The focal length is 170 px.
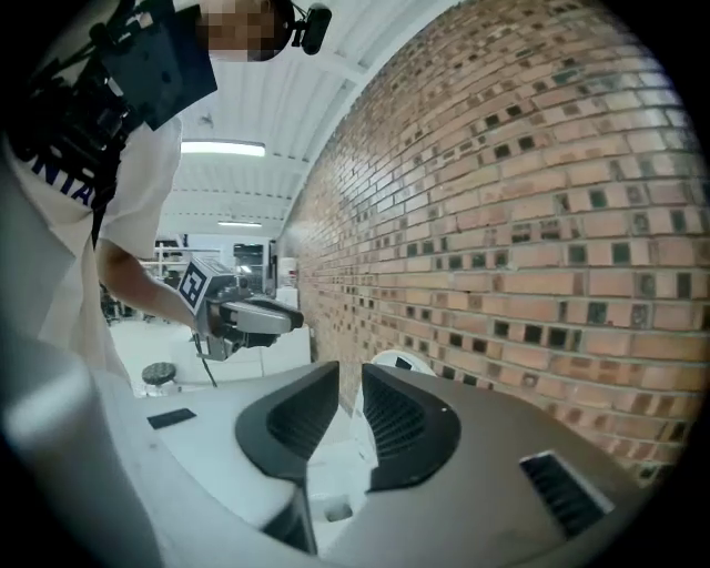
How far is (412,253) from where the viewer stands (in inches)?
24.75

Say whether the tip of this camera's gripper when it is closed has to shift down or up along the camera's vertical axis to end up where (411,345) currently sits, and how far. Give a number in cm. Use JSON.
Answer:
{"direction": "down", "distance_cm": 21.2}

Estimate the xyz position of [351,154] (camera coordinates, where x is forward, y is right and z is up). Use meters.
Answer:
(1.048, 0.016, 0.913)

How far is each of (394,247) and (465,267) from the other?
1.079 feet

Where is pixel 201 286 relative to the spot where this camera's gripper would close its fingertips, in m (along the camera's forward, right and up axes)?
(0.077, -0.193, 0.044)

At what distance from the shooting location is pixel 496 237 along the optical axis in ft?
1.169

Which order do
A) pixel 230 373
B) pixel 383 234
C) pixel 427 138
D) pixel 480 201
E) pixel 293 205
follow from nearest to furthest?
pixel 480 201, pixel 427 138, pixel 383 234, pixel 230 373, pixel 293 205

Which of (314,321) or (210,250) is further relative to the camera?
(210,250)

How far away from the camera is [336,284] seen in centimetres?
125.4

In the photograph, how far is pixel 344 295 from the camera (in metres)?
1.143

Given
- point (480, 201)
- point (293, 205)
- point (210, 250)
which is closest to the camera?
point (480, 201)

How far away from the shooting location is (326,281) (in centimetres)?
143.5

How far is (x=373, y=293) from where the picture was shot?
0.854 m

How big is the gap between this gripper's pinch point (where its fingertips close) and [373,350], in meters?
0.824

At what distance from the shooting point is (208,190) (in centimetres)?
274.3

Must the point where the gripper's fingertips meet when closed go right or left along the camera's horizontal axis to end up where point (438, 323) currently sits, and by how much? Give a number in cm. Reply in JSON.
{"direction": "right", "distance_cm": 31.4}

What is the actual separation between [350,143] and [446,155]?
0.919m

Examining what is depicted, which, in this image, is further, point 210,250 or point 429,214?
point 210,250

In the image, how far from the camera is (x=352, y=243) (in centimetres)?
104.3

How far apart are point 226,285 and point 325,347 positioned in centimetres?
141.0

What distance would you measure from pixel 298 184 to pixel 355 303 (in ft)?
8.783

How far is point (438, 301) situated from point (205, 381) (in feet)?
6.500

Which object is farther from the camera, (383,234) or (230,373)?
(230,373)

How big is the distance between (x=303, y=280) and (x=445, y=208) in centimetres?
196.6

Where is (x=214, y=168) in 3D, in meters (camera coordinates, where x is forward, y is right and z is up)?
(2.144, -2.383, 1.993)

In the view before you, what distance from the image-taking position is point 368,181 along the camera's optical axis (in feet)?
2.862

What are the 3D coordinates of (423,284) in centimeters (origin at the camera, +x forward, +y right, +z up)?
(58.4, 27.3, -1.6)
